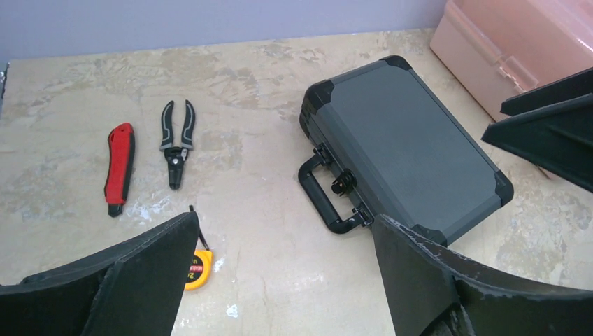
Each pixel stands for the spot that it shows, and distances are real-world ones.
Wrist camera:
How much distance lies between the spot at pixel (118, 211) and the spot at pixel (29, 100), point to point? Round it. 11 inches
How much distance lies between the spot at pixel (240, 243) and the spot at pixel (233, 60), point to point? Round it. 15 inches
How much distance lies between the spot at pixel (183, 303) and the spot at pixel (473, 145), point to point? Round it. 20 inches
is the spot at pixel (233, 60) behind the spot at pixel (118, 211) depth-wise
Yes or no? yes
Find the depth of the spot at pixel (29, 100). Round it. 21 inches
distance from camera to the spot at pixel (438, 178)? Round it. 18 inches
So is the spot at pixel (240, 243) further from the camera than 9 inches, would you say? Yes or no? yes
